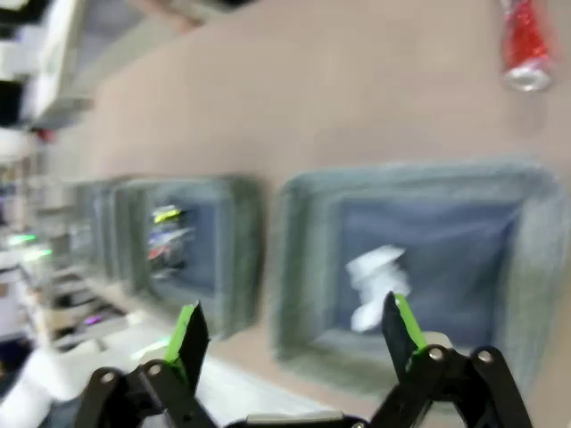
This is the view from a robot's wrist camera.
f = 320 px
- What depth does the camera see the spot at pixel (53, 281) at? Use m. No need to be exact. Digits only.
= 1.90
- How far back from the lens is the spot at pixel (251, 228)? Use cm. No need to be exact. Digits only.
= 43
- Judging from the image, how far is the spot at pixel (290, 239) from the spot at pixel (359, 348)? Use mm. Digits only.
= 158
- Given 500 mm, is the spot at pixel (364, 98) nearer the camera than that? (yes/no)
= Yes
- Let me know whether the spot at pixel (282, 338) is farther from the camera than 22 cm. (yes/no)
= Yes
